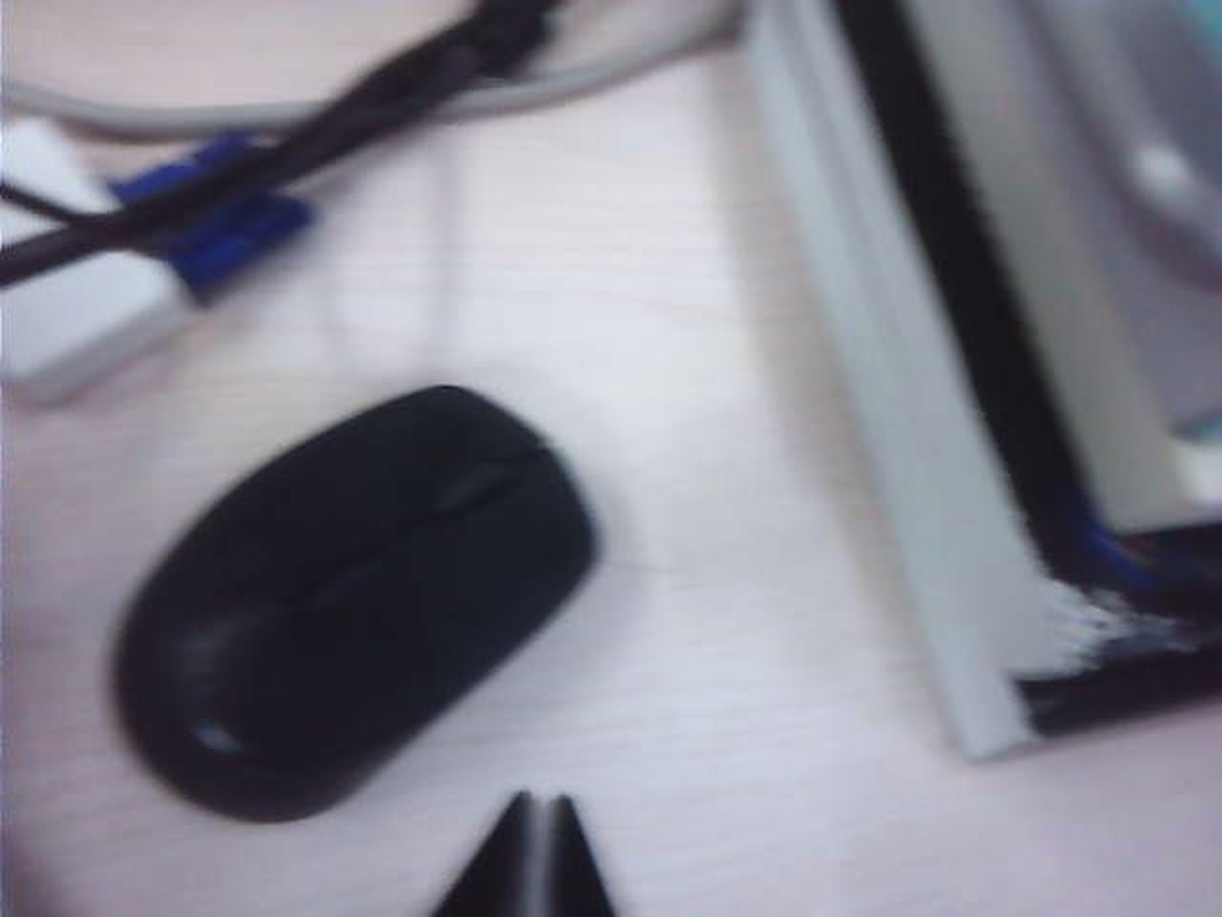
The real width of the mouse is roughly 2.3 in.
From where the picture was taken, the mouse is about 6.3 in away.
